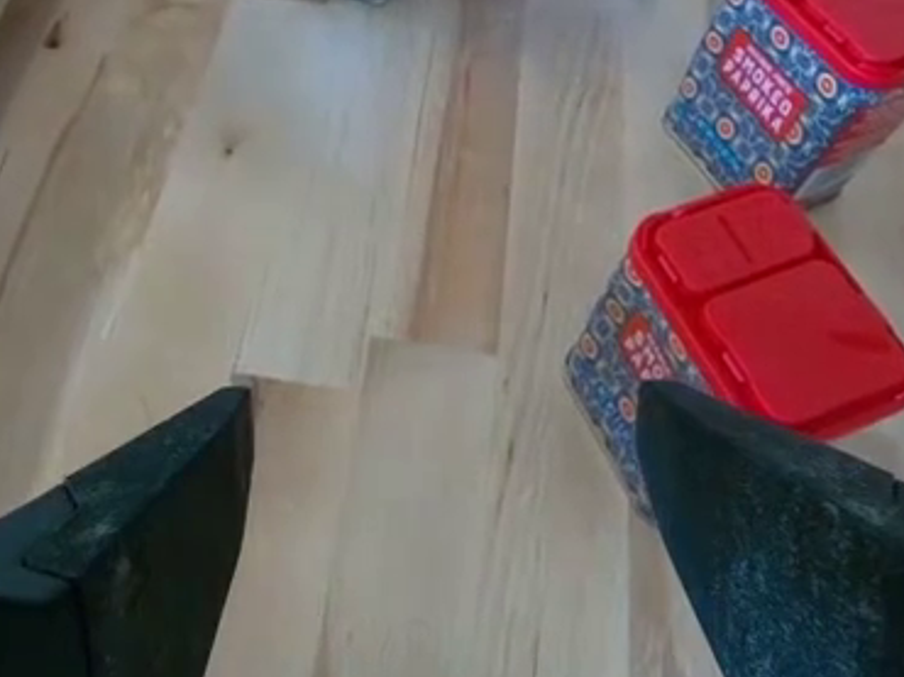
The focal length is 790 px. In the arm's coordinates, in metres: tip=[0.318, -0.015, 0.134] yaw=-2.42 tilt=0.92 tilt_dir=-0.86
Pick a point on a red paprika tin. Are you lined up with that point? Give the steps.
Red paprika tin: at (834, 40)
Where the gripper would land if it went straight down: (395, 614)
Gap right in the image ≈ 0.132 m
Gap up in the image ≈ 0.147 m
Image right, in the arm's axes = (cos(yaw), sin(yaw)) = (cos(-2.42), sin(-2.42)) = (-0.751, -0.661)
Image up, in the arm's axes = (-sin(yaw), cos(yaw)) = (0.661, -0.751)
Move = gap right × image right + gap up × image up = 0.132 × (-0.751, -0.661) + 0.147 × (0.661, -0.751) = (-0.002, -0.198) m
New position = tip + move = (0.318, -0.015) + (-0.002, -0.198) = (0.316, -0.213) m
Distance to move = √((-0.002)² + (-0.198)²) = 0.198 m
Lined up (within 0.02 m)? 0.198 ≥ 0.02, so no
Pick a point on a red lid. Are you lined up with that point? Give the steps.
Red lid: at (883, 28)
Where the gripper would land if it went straight down: (395, 614)
Gap right in the image ≈ 0.147 m
Gap up in the image ≈ 0.150 m
Image right, in the arm's axes = (cos(yaw), sin(yaw)) = (cos(-2.42), sin(-2.42)) = (-0.751, -0.661)
Image up, in the arm's axes = (-sin(yaw), cos(yaw)) = (0.661, -0.751)
Move = gap right × image right + gap up × image up = 0.147 × (-0.751, -0.661) + 0.150 × (0.661, -0.751) = (-0.011, -0.210) m
New position = tip + move = (0.318, -0.015) + (-0.011, -0.210) = (0.307, -0.225) m
Distance to move = √((-0.011)² + (-0.210)²) = 0.210 m
Lined up (within 0.02 m)? 0.210 ≥ 0.02, so no
